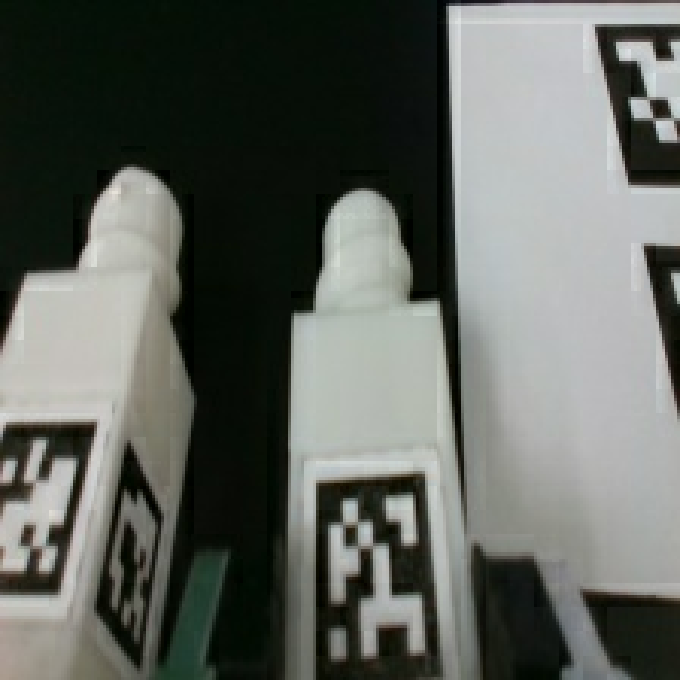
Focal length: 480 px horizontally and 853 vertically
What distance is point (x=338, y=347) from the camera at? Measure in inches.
around 3.6 in
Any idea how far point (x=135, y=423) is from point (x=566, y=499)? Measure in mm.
around 97 mm
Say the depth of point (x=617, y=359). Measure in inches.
around 4.9 in
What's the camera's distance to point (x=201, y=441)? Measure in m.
around 0.126 m
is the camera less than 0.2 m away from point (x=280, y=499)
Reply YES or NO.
YES
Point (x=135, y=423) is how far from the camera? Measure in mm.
around 101 mm
